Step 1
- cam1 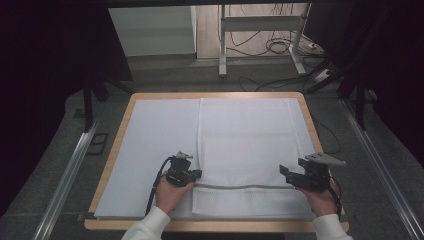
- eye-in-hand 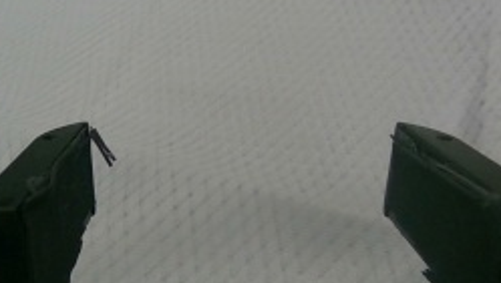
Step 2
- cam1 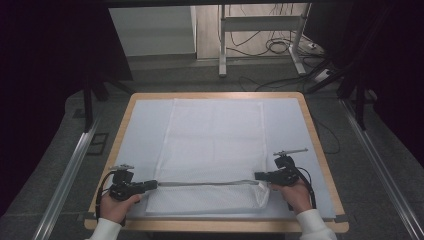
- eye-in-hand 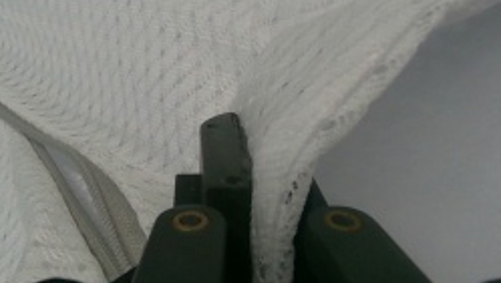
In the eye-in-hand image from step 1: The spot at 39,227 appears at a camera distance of 6.9 cm.
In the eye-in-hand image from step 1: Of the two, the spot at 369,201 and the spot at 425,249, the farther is the spot at 369,201.
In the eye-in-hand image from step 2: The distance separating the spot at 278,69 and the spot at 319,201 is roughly 4.0 cm.
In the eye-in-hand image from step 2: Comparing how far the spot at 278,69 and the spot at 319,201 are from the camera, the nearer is the spot at 319,201.
